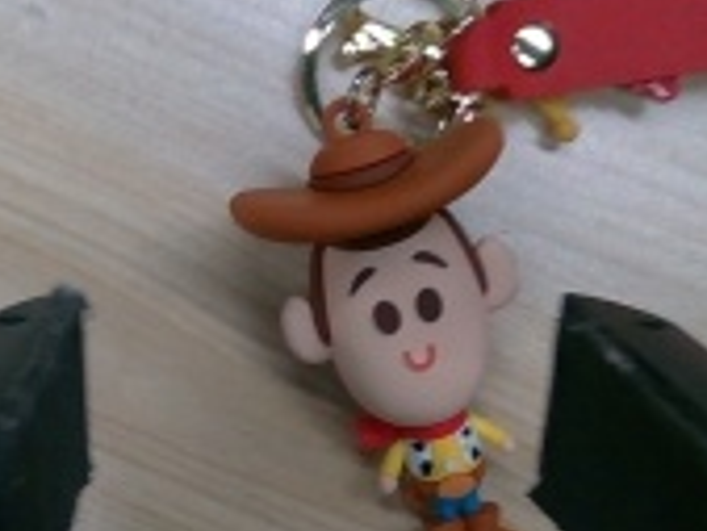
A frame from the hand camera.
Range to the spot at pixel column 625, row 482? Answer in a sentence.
The spot at pixel column 625, row 482 sits about 0.088 m away.
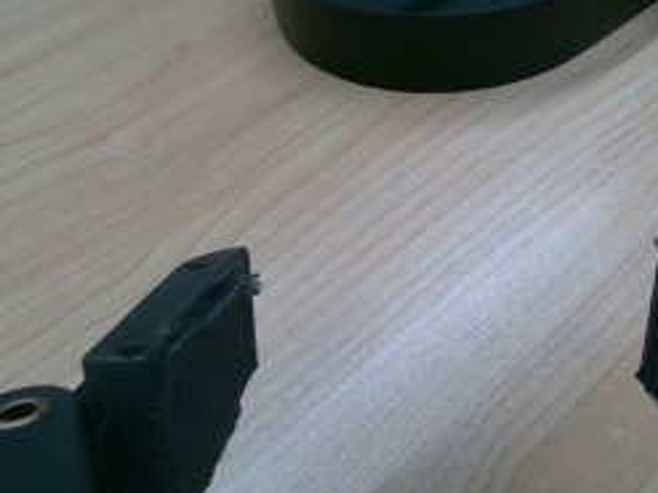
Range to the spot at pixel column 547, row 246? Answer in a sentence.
The spot at pixel column 547, row 246 sits about 0.161 m away.
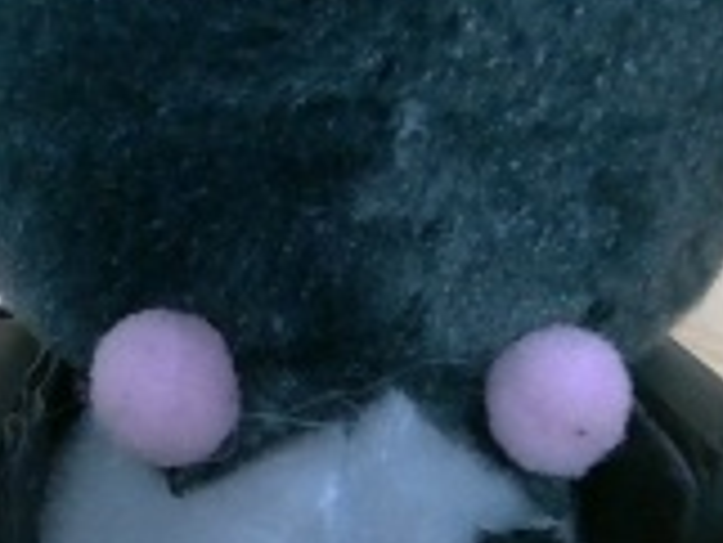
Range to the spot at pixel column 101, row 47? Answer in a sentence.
The spot at pixel column 101, row 47 sits about 0.068 m away.
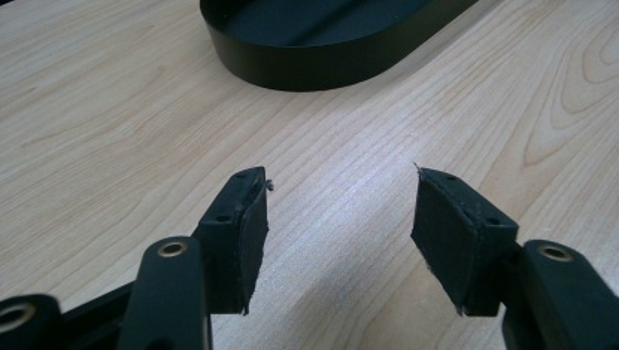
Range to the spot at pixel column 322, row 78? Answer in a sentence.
The spot at pixel column 322, row 78 sits about 0.191 m away.
